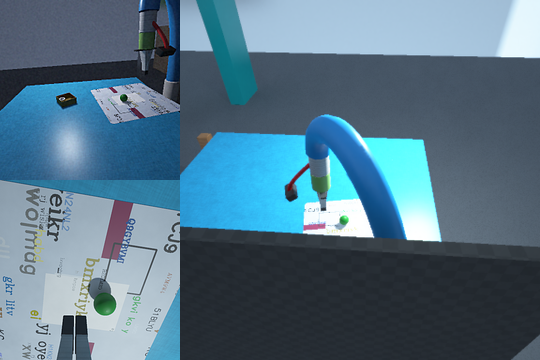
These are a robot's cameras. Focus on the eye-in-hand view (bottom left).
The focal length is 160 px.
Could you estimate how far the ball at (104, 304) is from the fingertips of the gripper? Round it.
approximately 15 cm
